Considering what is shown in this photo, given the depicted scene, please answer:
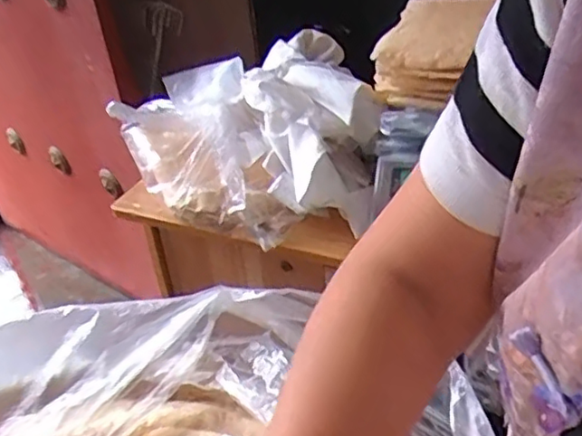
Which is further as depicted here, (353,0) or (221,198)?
(353,0)

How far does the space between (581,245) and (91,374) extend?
0.494 meters

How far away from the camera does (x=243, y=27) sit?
4.928 ft

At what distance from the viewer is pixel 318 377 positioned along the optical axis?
34.2 centimetres

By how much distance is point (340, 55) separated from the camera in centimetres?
101.2

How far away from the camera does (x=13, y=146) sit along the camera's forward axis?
79.21 inches

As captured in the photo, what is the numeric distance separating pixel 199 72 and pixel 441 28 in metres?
0.352

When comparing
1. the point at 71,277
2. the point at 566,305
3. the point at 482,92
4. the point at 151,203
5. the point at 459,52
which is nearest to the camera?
the point at 566,305

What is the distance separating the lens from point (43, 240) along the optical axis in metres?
2.676

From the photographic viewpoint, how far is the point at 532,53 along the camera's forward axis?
0.269 m

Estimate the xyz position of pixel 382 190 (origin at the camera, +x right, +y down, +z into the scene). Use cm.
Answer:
(11.7, -3.5, 82.3)

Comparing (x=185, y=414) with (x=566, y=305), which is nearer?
(x=566, y=305)

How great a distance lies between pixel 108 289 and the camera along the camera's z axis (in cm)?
237.1

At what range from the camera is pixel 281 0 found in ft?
4.319

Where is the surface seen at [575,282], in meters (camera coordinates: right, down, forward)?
(0.109, 0.025, 0.246)

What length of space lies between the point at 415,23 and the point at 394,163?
191 mm

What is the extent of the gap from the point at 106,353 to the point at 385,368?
0.351 metres

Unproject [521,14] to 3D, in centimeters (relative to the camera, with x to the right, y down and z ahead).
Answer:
(9.9, -8.7, 27.6)

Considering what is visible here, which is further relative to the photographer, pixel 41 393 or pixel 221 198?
pixel 221 198

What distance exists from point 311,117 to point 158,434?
0.435 metres

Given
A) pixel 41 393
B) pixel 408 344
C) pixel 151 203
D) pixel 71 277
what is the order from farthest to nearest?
pixel 71 277, pixel 151 203, pixel 41 393, pixel 408 344

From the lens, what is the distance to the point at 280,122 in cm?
89.8

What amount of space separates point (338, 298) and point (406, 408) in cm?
7.1
